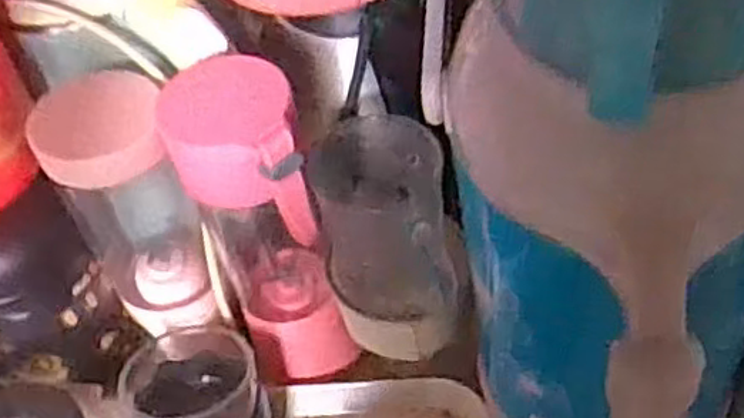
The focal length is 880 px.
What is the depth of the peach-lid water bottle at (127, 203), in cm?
52.4
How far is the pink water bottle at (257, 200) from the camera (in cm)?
53.8
